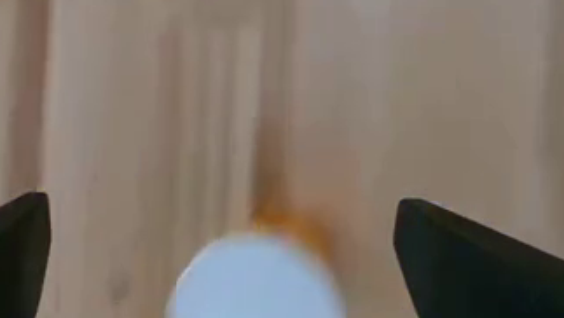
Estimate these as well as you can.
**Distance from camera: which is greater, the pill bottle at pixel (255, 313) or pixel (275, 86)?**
pixel (275, 86)

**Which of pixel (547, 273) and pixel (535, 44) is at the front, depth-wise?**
pixel (547, 273)

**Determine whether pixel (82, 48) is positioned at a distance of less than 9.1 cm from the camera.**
nope

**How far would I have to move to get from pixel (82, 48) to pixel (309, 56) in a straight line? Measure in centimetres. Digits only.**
9.0

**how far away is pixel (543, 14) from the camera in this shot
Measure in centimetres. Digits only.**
20.1

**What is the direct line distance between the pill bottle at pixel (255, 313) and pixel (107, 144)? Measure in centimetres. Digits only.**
10.4

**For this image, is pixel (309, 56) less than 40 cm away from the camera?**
yep

